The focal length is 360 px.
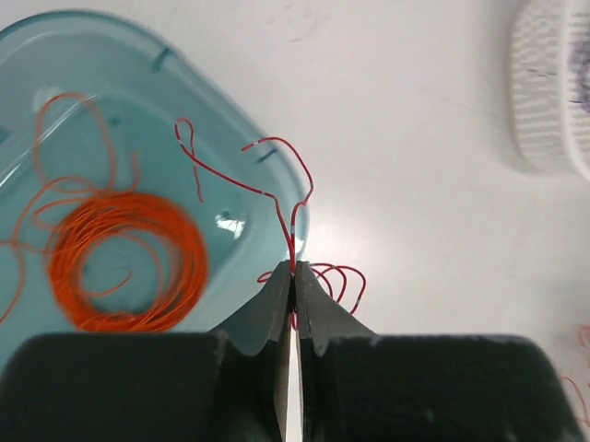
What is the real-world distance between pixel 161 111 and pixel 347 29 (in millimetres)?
206

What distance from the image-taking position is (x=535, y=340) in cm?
46.5

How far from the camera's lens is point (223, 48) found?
0.341 m

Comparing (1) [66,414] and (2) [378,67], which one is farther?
(2) [378,67]

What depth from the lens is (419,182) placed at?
400 mm

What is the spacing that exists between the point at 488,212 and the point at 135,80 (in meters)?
0.402

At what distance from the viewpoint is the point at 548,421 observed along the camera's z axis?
0.027 metres

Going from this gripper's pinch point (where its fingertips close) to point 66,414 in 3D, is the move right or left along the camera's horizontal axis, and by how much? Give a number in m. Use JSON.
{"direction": "left", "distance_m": 0.016}

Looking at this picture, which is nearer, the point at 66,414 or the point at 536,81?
the point at 66,414

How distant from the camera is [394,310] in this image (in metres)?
0.413

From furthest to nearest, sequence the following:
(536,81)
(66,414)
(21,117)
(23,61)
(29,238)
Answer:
(536,81), (29,238), (21,117), (23,61), (66,414)

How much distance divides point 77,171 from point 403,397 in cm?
35.2

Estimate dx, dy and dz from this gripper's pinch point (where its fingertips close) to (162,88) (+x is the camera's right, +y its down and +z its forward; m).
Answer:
(-0.096, -0.131, 0.135)

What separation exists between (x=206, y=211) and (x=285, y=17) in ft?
0.677

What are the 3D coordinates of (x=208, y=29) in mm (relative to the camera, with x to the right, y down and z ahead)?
(-72, -192, 337)

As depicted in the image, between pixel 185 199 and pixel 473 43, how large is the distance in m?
0.363

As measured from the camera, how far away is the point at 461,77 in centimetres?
39.7

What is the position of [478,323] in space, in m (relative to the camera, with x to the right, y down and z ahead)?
(0.242, 0.115, 0.441)

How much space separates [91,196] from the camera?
321mm

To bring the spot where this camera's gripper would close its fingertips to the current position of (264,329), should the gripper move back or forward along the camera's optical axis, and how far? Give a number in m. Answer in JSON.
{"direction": "back", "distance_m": 0.071}

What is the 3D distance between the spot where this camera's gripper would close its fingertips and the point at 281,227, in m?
0.222

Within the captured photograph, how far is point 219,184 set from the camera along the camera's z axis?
1.136 feet

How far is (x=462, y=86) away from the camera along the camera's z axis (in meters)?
0.398

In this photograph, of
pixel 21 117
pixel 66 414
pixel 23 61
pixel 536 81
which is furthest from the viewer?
pixel 536 81

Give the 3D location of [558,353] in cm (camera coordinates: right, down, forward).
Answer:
(37.3, 16.5, 47.6)

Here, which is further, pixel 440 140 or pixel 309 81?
pixel 440 140

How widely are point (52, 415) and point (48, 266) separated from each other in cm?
34.9
